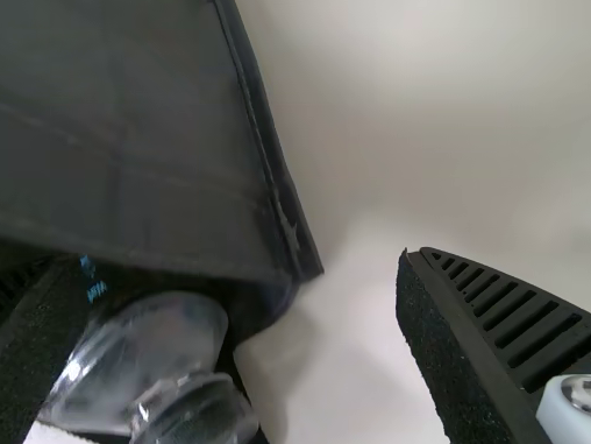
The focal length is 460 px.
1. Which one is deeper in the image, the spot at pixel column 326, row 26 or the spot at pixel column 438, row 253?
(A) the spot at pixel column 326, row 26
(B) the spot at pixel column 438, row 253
A
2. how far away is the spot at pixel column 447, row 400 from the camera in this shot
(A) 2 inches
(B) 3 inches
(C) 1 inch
B
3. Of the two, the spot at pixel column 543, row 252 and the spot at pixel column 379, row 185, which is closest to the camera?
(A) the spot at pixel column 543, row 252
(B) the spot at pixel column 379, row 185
A
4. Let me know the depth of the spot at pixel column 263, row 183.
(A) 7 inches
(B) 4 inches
A
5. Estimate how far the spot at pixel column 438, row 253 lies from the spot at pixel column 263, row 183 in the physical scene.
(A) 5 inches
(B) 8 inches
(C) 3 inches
C
